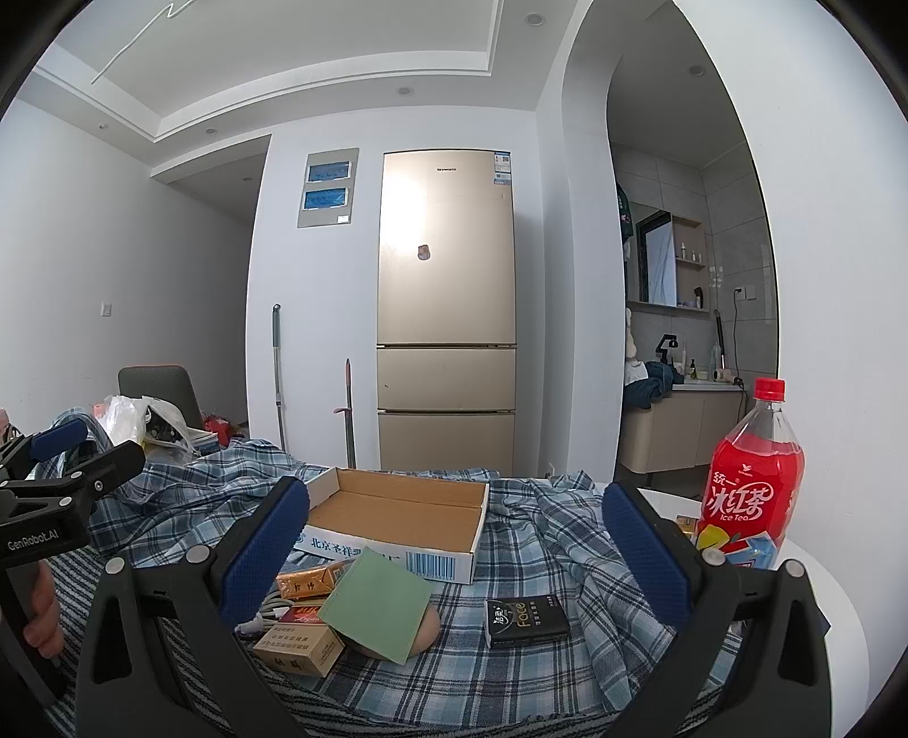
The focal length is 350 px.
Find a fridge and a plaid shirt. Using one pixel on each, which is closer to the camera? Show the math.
Fridge: at (446, 231), depth ≈ 124.8 cm
Plaid shirt: at (543, 539), depth ≈ 37.4 cm
Comparison: 37.4 < 124.8
Closer to the camera: plaid shirt
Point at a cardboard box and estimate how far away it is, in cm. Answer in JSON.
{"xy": [291, 646], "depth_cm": 15.8}
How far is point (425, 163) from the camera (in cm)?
121.9
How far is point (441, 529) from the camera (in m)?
0.41
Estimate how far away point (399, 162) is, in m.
1.22
